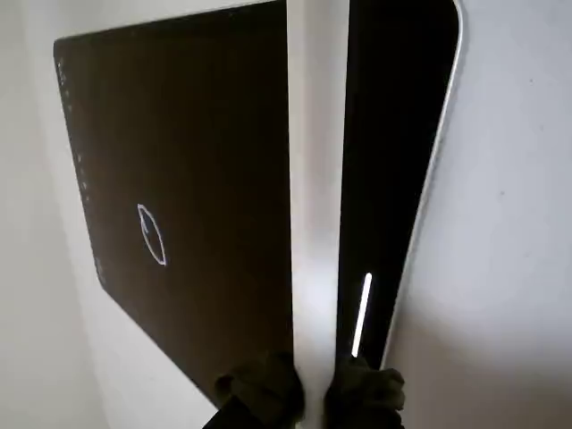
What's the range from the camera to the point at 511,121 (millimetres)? 54 millimetres.
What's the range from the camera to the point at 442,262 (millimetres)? 69 millimetres.
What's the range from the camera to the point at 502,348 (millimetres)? 66 millimetres.
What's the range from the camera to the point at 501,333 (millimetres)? 65 millimetres.
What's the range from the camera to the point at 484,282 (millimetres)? 65 millimetres.
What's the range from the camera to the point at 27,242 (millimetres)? 376 millimetres.
